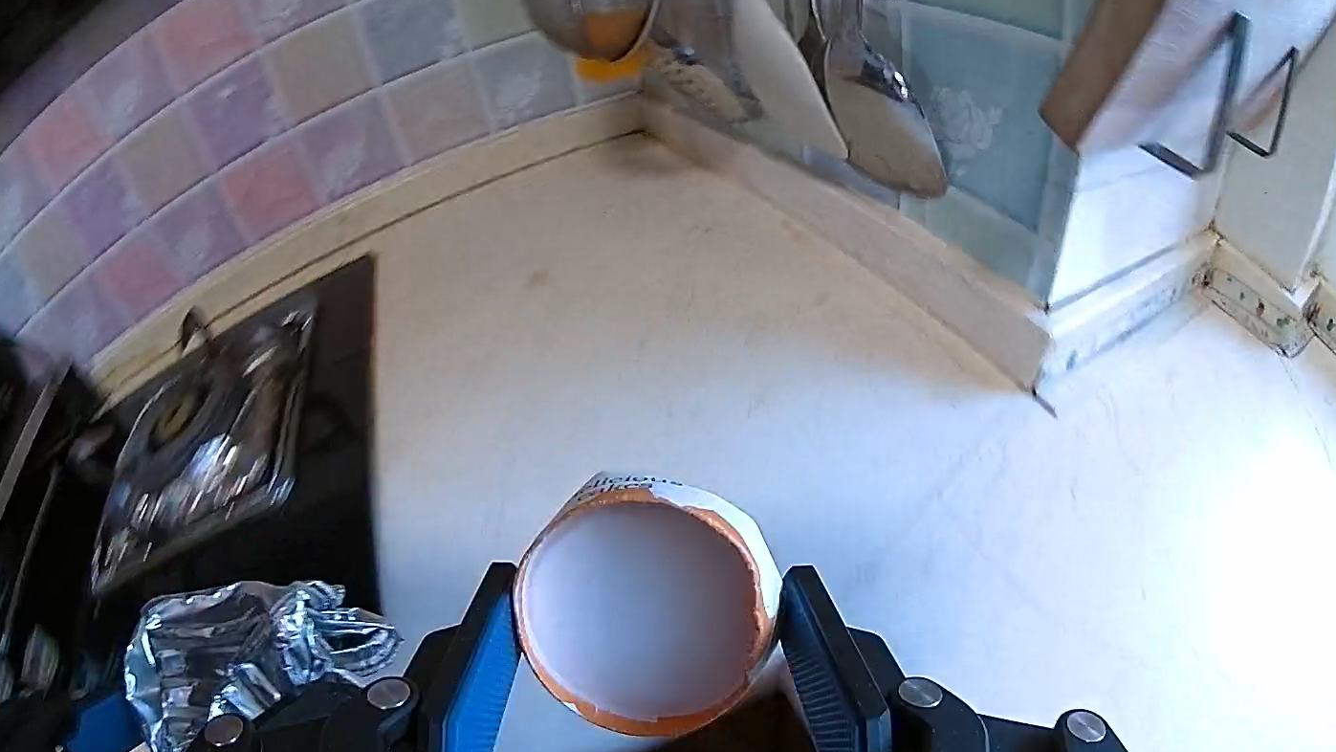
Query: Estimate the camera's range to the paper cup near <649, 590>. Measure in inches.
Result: 4.3 in
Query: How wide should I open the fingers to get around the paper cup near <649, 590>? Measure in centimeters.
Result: 4.9 cm
